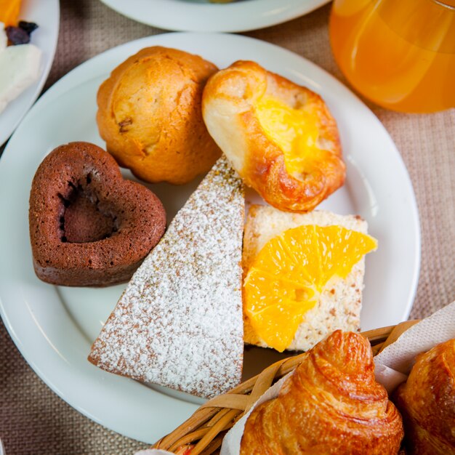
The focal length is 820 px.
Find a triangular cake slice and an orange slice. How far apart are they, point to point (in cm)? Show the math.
Triangular cake slice: pixel (184, 299), depth ≈ 44.3 cm
Orange slice: pixel (297, 277), depth ≈ 44.2 cm
Gap in the image plane ≈ 6.2 cm
Depth gap = 44.3 − 44.2 = 0.1 cm
Straight-line distance = √(gap in the image plane² + depth gap²) = √(6.2² + 0.1²) = 6.2 cm
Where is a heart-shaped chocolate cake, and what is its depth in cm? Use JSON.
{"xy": [89, 219], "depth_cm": 45.8}
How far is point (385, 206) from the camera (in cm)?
48.4
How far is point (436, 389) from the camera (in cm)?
36.1
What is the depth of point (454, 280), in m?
0.50
